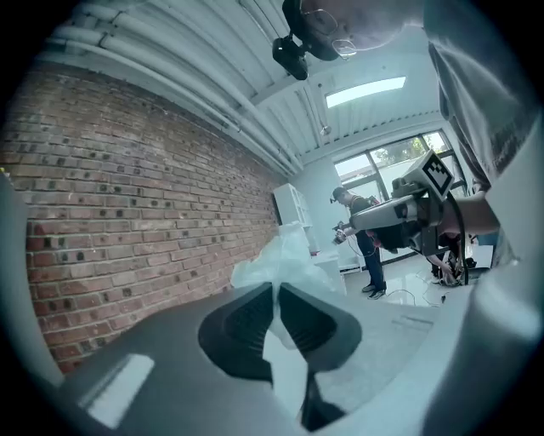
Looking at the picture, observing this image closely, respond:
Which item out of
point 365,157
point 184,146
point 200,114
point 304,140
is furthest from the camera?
point 365,157

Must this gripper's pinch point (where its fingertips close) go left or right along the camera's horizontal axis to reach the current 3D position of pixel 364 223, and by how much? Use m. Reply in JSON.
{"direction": "right", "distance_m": 0.132}

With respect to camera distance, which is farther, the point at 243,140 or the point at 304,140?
the point at 304,140

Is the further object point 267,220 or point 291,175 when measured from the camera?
point 291,175

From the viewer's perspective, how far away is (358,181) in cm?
253.8

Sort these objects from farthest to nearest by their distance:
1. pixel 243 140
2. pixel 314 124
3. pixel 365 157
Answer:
pixel 365 157
pixel 314 124
pixel 243 140

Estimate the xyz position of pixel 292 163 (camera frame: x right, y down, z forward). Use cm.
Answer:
(38.1, -109.9, 235.7)

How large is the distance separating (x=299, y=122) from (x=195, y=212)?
2039 mm

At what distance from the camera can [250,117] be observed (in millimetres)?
1334

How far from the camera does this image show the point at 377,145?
2220 millimetres

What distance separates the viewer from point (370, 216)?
164mm

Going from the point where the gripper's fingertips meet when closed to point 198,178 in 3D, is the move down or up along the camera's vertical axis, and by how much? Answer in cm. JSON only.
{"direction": "up", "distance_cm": 35.8}

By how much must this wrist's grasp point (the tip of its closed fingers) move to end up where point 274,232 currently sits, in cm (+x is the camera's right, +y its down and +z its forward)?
(0.4, 9.3, 148.6)

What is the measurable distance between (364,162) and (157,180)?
3.56 m

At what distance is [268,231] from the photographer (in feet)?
4.85

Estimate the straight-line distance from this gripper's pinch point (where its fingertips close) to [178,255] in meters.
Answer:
0.71

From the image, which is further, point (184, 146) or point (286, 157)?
point (286, 157)

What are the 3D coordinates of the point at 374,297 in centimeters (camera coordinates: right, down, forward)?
(137.3, 104.9, 131.4)

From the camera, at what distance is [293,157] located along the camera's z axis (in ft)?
6.86

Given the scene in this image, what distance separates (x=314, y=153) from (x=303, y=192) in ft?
2.97

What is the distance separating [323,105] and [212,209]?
2052 millimetres

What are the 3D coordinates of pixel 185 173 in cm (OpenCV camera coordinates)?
(-59.2, -31.9, 74.1)

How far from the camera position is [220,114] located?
967mm

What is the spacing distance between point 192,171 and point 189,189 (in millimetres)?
153

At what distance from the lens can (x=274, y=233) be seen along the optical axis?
1.61 metres

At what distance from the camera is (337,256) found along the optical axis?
1.55 metres

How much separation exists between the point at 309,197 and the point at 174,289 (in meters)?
2.71
